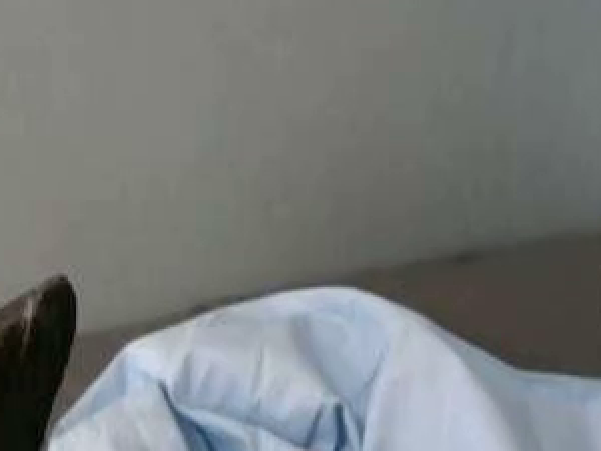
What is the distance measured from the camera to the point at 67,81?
1.851ft

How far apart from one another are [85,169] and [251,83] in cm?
17.7

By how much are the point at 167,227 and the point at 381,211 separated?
0.204 meters

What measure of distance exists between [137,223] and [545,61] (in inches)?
14.83

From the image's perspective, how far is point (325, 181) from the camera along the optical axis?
23.20 inches

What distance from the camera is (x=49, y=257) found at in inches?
26.14

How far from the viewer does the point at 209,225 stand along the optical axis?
627 millimetres

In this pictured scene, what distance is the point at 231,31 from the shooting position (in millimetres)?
526

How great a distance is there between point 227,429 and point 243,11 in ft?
0.786

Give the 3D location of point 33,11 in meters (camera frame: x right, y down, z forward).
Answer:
(-0.216, -0.129, 0.535)

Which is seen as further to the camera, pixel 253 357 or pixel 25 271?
pixel 25 271

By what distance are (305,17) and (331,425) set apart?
0.765 ft

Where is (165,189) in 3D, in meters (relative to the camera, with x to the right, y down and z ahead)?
(-0.126, -0.025, 0.609)

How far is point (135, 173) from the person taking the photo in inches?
23.77

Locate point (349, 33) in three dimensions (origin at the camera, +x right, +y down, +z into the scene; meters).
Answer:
(0.037, -0.110, 0.517)

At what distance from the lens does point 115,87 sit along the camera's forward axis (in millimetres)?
562

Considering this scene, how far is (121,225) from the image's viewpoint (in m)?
0.637

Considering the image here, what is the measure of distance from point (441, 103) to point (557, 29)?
93 millimetres

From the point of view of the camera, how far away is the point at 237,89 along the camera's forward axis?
1.804 feet
